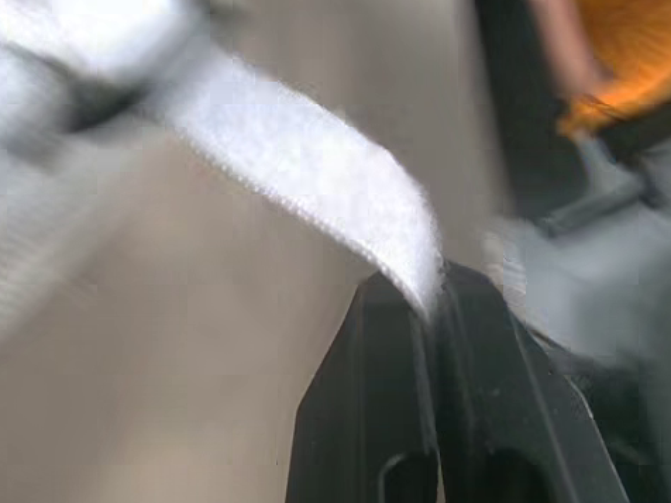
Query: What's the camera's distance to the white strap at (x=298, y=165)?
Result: In this image, the depth of the white strap at (x=298, y=165) is roughly 75 millimetres.
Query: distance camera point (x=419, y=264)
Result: Point (x=419, y=264) has a depth from the camera of 73 millimetres.
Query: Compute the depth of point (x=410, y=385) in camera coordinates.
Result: Judging by eye, point (x=410, y=385) is 62 millimetres from the camera.
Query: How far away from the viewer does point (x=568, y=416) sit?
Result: Judging by eye, point (x=568, y=416) is 60 millimetres from the camera.
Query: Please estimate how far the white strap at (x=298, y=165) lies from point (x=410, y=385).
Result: As the crow flies, the white strap at (x=298, y=165) to point (x=410, y=385) is 32 millimetres.
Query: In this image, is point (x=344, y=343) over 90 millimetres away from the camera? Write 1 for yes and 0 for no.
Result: 0
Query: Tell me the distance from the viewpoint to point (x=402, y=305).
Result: In camera coordinates, point (x=402, y=305) has a depth of 71 millimetres.
